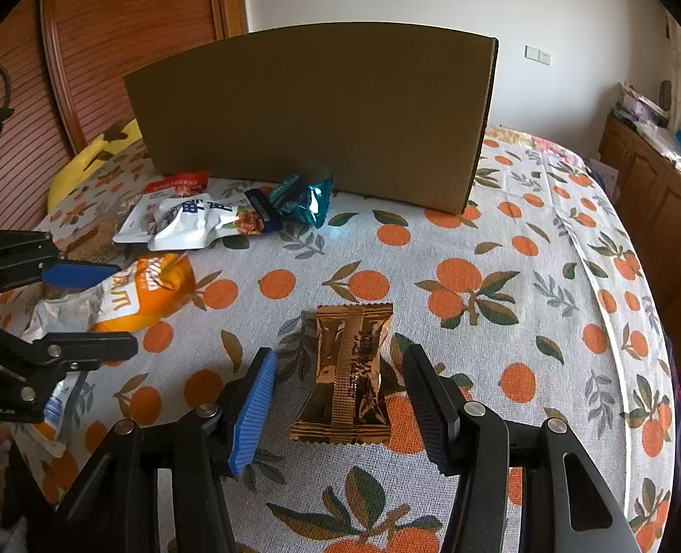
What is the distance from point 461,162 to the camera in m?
0.159

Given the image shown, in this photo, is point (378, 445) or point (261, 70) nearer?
point (378, 445)

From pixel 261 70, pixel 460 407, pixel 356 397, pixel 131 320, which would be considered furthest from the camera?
pixel 261 70

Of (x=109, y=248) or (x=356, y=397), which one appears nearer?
(x=356, y=397)

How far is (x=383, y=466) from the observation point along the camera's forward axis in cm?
9.4

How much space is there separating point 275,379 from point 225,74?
0.194m

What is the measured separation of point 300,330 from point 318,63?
15.0 cm

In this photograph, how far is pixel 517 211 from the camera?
7.70 inches

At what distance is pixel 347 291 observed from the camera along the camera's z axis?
0.151 metres

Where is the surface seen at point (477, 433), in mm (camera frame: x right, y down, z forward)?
(36, 41, 63)

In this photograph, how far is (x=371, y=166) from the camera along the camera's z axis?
18.4cm

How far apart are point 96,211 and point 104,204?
0.043 ft

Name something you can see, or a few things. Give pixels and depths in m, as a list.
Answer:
- orange-print cloth (513, 297): 0.143 m
- copper foil snack packet (349, 373): 0.103 m

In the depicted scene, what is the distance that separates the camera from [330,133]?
17.5 cm

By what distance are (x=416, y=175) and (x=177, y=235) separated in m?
0.154

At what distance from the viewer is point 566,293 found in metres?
0.142

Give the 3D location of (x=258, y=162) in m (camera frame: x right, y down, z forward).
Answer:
(-0.064, -0.090, 0.211)

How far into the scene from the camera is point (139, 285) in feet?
0.413
